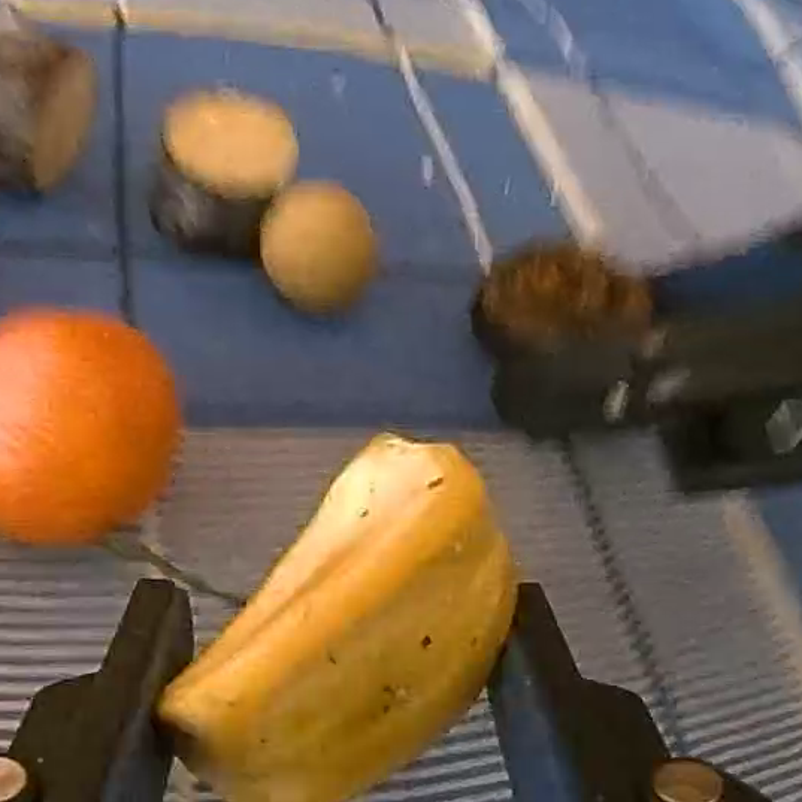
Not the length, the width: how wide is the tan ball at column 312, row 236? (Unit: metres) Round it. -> 0.03 m or so.
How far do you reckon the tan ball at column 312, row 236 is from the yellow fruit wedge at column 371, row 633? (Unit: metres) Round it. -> They're about 0.12 m apart.
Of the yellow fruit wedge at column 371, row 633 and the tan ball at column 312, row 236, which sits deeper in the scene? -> That would be the tan ball.
